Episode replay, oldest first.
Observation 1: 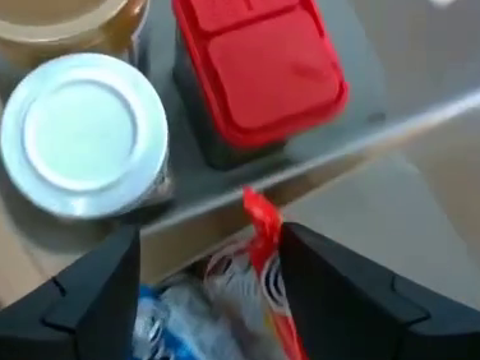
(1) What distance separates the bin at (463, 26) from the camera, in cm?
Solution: Around 17.9 cm
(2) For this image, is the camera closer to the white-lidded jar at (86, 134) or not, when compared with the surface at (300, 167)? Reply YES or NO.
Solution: YES
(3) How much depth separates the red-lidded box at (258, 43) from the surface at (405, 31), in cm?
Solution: Around 6.7 cm
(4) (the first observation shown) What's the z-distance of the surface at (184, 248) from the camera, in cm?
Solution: Around 21.3 cm
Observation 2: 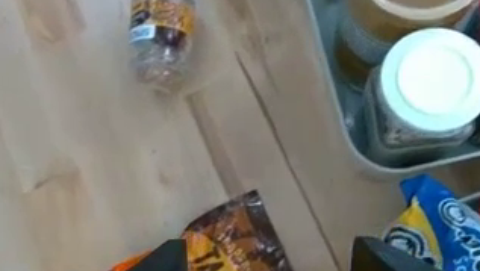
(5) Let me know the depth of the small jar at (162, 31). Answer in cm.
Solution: Around 30.7 cm
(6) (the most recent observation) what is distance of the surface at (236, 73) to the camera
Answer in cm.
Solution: Around 33.5 cm
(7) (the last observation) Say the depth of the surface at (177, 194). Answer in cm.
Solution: Around 32.1 cm
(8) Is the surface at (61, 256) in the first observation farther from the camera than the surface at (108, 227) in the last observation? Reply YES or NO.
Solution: NO
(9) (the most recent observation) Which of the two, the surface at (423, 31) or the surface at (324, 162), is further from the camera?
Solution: The surface at (324, 162)
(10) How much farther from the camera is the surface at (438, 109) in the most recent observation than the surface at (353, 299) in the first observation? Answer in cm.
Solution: 12.7 cm
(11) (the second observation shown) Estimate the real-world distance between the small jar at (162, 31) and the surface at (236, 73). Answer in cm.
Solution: Around 5.8 cm
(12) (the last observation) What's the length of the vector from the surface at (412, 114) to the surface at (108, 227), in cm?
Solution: Around 21.0 cm
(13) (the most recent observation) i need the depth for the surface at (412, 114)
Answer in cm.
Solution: Around 20.2 cm
